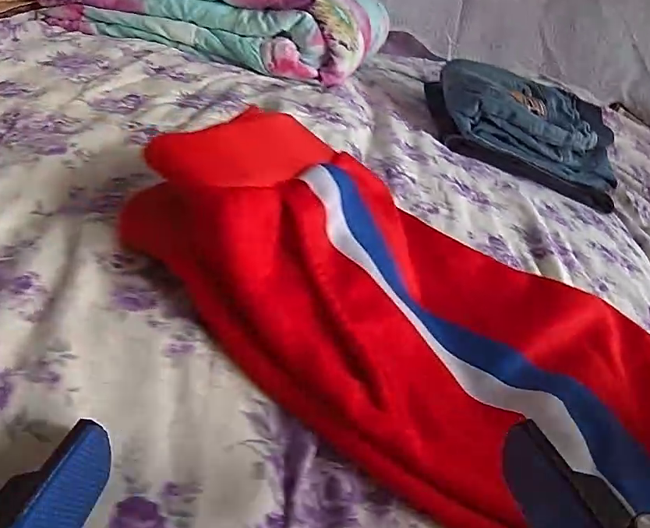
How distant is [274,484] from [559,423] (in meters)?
0.130

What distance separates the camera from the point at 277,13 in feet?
1.610

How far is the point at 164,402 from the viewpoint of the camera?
5.05 inches

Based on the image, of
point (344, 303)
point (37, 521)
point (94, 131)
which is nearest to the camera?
point (37, 521)

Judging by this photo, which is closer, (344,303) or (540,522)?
(540,522)

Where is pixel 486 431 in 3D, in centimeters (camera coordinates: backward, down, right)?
(-16.4, 6.2, 6.1)

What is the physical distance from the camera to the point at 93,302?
5.90 inches

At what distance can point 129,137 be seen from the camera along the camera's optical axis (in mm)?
281

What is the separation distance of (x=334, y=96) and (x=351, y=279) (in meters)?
0.326

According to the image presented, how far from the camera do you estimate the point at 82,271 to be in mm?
161

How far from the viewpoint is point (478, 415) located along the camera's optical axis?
0.173 m

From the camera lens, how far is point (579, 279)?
0.336 m

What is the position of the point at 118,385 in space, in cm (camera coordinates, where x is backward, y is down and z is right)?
(-12.6, 3.5, -6.0)

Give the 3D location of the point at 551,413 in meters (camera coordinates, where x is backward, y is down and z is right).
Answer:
(-0.186, 0.064, 0.100)

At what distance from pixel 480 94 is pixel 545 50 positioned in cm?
43.3

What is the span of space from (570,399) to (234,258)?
0.535 ft

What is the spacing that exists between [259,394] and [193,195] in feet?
0.233

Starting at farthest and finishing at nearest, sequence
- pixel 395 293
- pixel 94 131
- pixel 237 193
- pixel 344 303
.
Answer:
pixel 94 131 > pixel 395 293 > pixel 344 303 > pixel 237 193

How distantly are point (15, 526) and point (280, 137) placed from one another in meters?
0.188

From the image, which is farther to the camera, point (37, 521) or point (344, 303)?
point (344, 303)

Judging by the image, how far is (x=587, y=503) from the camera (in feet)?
0.232

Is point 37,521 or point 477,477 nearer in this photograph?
point 37,521

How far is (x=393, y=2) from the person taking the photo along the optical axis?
2.692ft
